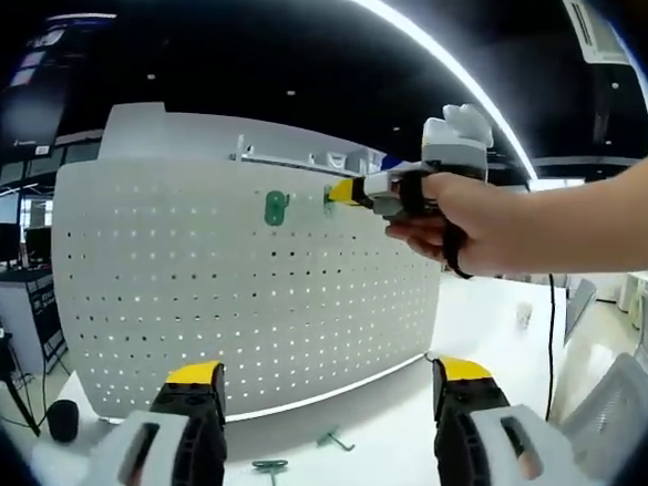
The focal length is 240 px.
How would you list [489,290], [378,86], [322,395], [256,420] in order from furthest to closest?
[378,86]
[489,290]
[322,395]
[256,420]

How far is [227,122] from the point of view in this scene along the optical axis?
2469 mm

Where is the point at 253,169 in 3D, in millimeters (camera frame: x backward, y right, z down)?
(-276, -89, -93)

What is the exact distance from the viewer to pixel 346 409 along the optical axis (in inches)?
12.41

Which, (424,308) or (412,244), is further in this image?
(424,308)

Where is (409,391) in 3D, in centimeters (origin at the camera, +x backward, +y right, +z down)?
(-35.4, 16.0, 27.6)

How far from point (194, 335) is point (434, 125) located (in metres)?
0.361

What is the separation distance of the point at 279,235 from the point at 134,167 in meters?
0.210

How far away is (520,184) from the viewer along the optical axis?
4179 millimetres

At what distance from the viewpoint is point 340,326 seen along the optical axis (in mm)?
356

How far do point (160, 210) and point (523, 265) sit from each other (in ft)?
1.175

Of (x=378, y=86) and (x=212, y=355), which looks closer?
(x=212, y=355)

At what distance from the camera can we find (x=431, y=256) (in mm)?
228

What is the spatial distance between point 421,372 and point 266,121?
10.275 ft

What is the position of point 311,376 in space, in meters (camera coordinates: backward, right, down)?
(-0.332, -0.020, 0.215)

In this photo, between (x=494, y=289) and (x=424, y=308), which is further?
(x=494, y=289)

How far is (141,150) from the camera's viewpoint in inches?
74.92

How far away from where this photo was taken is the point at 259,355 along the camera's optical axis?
289 mm

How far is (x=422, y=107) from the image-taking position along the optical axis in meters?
2.476

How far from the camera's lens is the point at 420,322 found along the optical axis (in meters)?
0.472

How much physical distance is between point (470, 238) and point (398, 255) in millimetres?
245

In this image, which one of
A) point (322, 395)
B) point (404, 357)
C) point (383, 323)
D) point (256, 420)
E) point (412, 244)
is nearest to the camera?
point (412, 244)

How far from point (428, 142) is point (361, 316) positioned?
289mm
